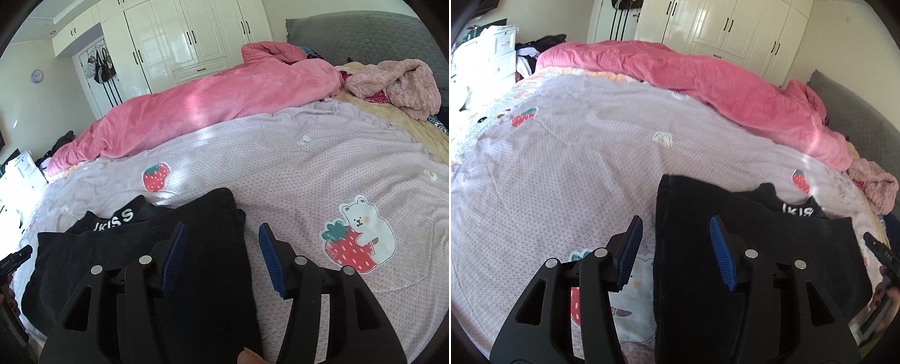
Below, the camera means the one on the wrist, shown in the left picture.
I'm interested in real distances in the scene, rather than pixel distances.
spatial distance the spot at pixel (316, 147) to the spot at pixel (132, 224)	30.8 cm
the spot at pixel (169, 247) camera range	8.7 cm
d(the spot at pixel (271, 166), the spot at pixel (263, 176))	2.5 cm
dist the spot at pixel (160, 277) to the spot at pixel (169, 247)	2.2 cm
